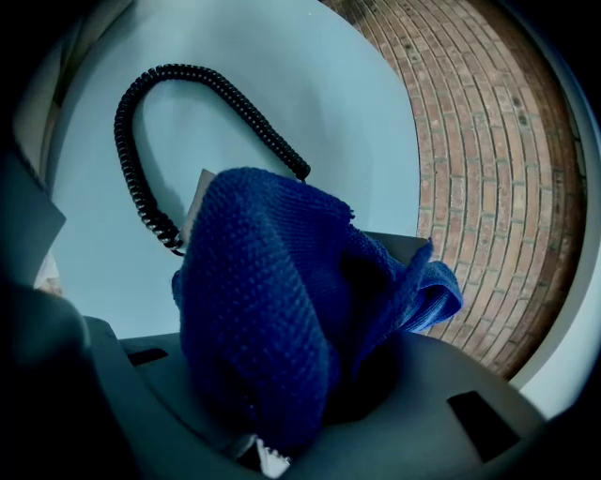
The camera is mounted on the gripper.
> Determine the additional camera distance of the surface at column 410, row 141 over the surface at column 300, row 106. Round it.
23 centimeters more distance.
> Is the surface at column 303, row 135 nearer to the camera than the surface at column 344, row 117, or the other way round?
Should be the surface at column 303, row 135.
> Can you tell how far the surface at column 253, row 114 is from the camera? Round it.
Roughly 9 centimeters.
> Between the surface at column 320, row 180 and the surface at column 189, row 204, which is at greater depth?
Looks like the surface at column 320, row 180.
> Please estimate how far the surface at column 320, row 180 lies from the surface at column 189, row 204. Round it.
approx 13 centimeters
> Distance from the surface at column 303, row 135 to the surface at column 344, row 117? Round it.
Close to 9 centimeters.
